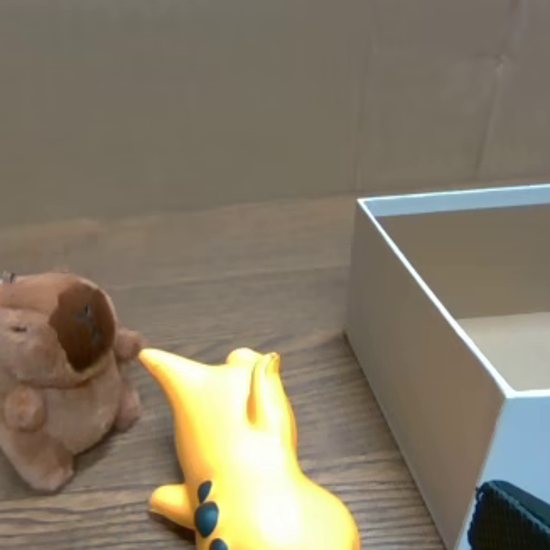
In the image, the sideways direction away from the yellow toy at column 275, row 525 for the gripper is left.
The photo shows the yellow toy at column 275, row 525, relative to the brown plush toy at column 54, row 348, on the right.
Vertical direction in the photo, the yellow toy at column 275, row 525 to the brown plush toy at column 54, row 348: up.
